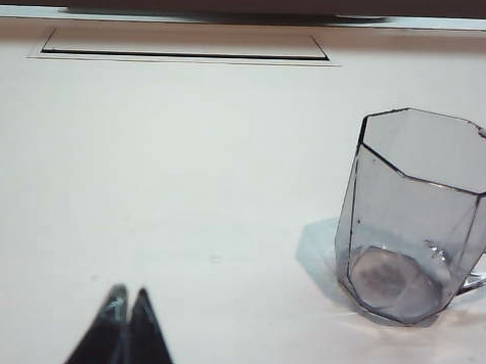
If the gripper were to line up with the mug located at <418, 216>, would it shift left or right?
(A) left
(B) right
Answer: (B) right
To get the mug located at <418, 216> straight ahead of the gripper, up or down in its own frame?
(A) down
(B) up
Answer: (A) down
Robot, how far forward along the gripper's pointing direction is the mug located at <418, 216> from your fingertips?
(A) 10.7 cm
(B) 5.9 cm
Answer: (A) 10.7 cm
